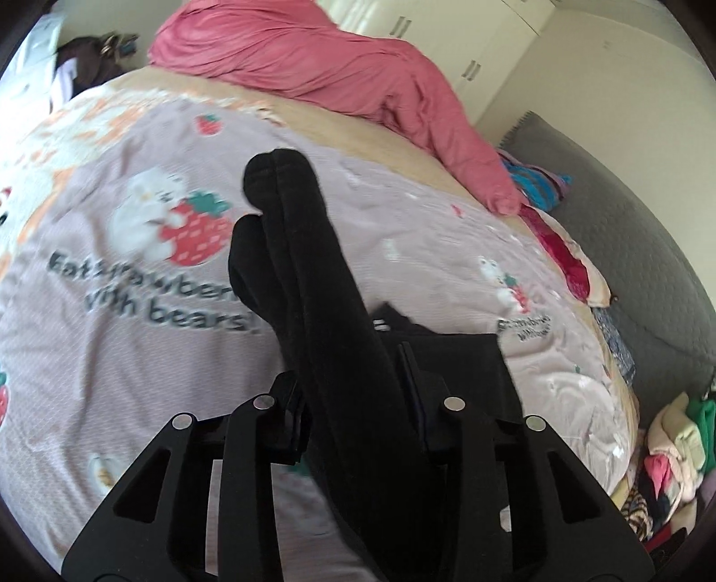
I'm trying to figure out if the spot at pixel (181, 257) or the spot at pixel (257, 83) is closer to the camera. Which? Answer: spot at pixel (181, 257)
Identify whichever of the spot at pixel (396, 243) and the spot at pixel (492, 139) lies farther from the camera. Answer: spot at pixel (492, 139)
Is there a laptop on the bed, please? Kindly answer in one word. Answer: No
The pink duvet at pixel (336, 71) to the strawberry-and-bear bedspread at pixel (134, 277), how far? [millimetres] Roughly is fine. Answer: 924
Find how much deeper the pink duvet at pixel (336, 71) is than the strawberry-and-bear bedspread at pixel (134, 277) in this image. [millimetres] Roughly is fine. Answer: 556
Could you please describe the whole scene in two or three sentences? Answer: A black gripper is holding a piece of dark, folded fabric above a bed with a printed cover. Rumpled bedding lies along the far side of the bed, in front of pale cabinets. A grey padded headboard and a pile of assorted fabrics are on the right.
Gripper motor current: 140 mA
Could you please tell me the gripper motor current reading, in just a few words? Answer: 140 mA
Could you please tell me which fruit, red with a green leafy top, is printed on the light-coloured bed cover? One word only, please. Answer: Strawberry
